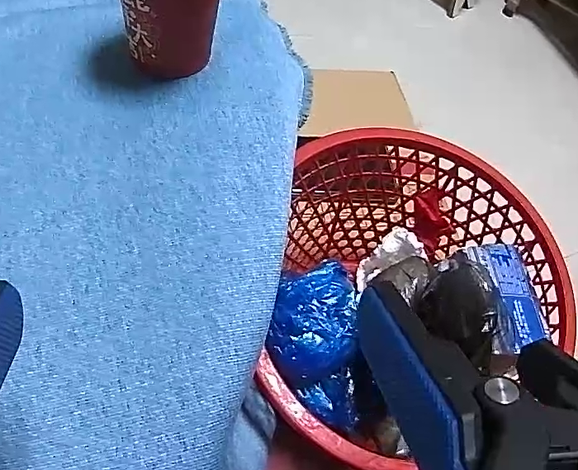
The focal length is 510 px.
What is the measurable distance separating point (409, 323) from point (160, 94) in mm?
211

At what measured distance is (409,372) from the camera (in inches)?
3.62

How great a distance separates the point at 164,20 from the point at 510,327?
0.27 metres

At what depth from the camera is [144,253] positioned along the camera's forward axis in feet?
0.70

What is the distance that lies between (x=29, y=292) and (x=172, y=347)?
0.210ft

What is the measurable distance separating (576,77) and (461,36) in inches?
18.31

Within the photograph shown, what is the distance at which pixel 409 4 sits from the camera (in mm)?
1500

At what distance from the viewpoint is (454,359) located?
3.56 inches

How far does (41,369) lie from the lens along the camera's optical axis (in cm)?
17.7

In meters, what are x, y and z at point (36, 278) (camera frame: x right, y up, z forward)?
(-0.105, -0.021, 0.196)

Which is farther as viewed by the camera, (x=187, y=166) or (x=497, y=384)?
(x=187, y=166)

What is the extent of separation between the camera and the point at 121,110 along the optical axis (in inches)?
9.96

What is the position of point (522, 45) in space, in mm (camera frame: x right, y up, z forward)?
(825, 596, 1522)

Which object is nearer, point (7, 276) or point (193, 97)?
point (7, 276)

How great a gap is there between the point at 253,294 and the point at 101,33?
193mm

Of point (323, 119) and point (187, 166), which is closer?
point (187, 166)

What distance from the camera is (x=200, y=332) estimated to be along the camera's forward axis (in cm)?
20.1

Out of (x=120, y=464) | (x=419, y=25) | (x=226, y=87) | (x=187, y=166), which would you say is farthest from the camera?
(x=419, y=25)

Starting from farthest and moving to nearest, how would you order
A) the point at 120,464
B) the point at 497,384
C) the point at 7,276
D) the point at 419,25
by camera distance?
the point at 419,25
the point at 7,276
the point at 120,464
the point at 497,384

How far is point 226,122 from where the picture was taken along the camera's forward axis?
262 mm

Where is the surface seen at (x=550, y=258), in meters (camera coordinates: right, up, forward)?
(0.189, -0.023, 0.332)

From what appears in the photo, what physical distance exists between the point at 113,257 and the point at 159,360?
0.05 meters

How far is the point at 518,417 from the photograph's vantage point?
74 mm
